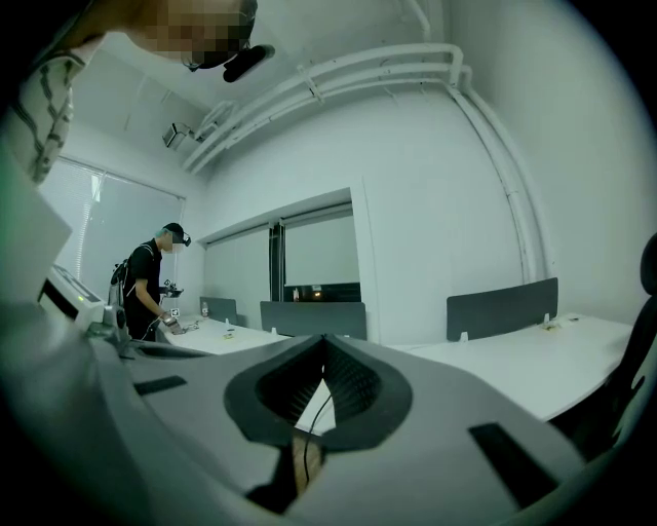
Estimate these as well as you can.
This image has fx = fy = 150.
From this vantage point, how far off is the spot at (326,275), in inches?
47.9 inches
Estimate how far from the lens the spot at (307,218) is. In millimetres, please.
1335 millimetres
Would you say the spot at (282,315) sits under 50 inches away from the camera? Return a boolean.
true
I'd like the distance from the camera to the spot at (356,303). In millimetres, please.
834 millimetres
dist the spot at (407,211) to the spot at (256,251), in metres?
1.365 metres
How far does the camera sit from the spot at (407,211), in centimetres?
86.8 centimetres
